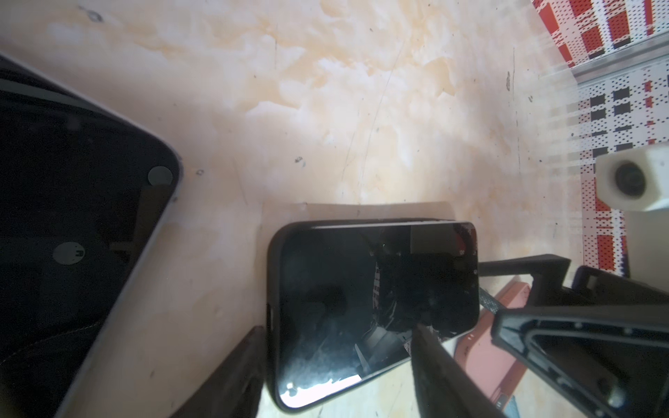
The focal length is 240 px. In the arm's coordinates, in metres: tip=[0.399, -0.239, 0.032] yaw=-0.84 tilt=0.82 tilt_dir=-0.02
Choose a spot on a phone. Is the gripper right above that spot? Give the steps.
Phone: at (362, 296)
Going straight down, the gripper lands at: (323, 334)
Gap right in the picture ≈ 0.019 m
Gap up in the picture ≈ 0.012 m
Picture right, in the arm's axes = (cos(yaw), sin(yaw)) = (cos(-0.84), sin(-0.84)) = (0.667, -0.745)
Picture up, in the arm's axes = (-sin(yaw), cos(yaw)) = (0.745, 0.667)
Move = gap right · picture right + gap up · picture up = 0.019 · (0.667, -0.745) + 0.012 · (0.745, 0.667) = (0.022, -0.006) m
New position = tip + move = (0.399, -0.239) + (0.022, -0.006) = (0.421, -0.245) m
Distance to move = √(0.022² + (-0.006)²) = 0.023 m
Lined up (within 0.02 m)? 0.023 ≥ 0.02, so no
